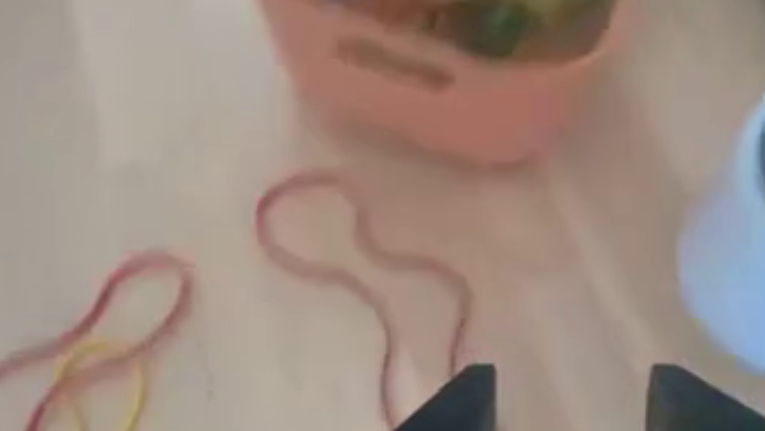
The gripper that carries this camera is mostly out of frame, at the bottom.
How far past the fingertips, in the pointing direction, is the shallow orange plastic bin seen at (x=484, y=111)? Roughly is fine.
Around 18cm forward.

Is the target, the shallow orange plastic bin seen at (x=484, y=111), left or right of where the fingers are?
Left!

